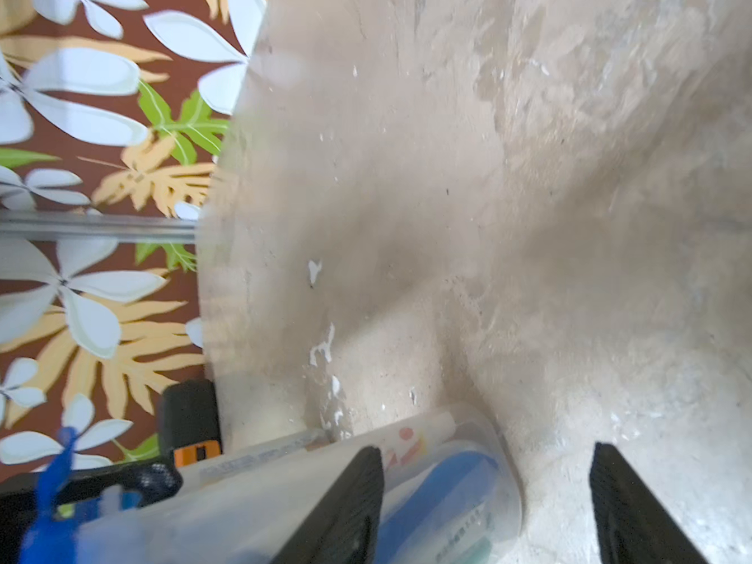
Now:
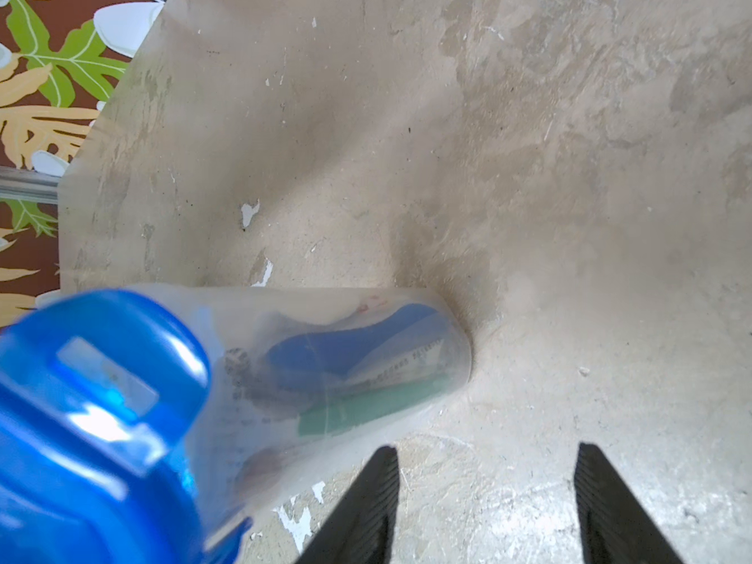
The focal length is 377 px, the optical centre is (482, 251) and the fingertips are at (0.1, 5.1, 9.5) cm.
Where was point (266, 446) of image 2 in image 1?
out of view
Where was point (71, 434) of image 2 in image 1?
out of view
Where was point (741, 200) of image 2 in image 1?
out of view
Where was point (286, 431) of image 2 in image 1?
out of view
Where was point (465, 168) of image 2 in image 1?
[510, 243]
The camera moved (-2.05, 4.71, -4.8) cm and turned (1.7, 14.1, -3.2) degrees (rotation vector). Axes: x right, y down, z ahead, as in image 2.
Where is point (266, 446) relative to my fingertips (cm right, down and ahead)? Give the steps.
Match in image 1: out of view, so can't triangulate
Estimated depth ~ 10.9 cm
Right of the camera ~ -6.3 cm
Down from the camera ~ 5.2 cm
From the fingertips = (right, down, depth) - fingertips = (-6.3, 5.2, 10.9) - (0.1, 5.1, 9.5) = (-6.4, 0.1, 1.4) cm
Would the fingertips close on that exact spot? no
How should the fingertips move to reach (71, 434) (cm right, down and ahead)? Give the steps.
Match in image 1: out of view, so can't triangulate
Estimated depth ~ 8.6 cm
Right of the camera ~ -9.4 cm
Down from the camera ~ 3.9 cm
From the fingertips = (right, down, depth) - fingertips = (-9.4, 3.9, 8.6) - (0.1, 5.1, 9.5) = (-9.5, -1.2, -0.9) cm
Would the fingertips close on that exact spot? no
